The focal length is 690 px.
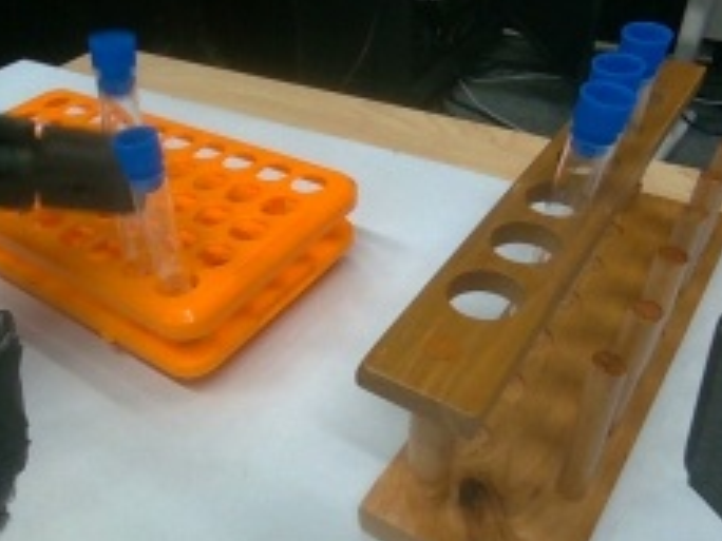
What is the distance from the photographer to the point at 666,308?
242 millimetres

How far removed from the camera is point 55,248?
0.298m

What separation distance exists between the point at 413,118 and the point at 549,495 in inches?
14.06

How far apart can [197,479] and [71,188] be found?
0.393ft

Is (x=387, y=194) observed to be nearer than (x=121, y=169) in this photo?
No

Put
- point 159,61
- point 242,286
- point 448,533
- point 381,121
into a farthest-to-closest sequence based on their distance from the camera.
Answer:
point 159,61, point 381,121, point 242,286, point 448,533

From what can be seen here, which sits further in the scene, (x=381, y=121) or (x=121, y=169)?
(x=381, y=121)

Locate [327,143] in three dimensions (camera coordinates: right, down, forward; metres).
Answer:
(-0.023, -0.084, 0.465)

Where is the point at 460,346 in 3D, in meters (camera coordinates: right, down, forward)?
(0.027, 0.021, 0.192)

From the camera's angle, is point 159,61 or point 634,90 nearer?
point 634,90

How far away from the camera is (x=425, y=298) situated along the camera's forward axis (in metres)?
0.208

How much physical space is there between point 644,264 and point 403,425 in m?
0.140

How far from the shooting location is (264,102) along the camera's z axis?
1.866 ft

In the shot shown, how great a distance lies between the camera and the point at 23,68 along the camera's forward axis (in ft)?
1.984

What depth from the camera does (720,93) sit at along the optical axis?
1885 mm

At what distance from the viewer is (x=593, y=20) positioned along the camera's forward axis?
1584 millimetres

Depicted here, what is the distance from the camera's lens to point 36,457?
26.6 centimetres

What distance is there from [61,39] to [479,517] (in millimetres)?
1475

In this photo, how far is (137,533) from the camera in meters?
0.239

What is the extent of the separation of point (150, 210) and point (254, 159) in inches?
4.55

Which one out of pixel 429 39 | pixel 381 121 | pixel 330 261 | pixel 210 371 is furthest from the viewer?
pixel 429 39

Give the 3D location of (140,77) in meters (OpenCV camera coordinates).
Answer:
(-0.204, -0.179, 0.625)
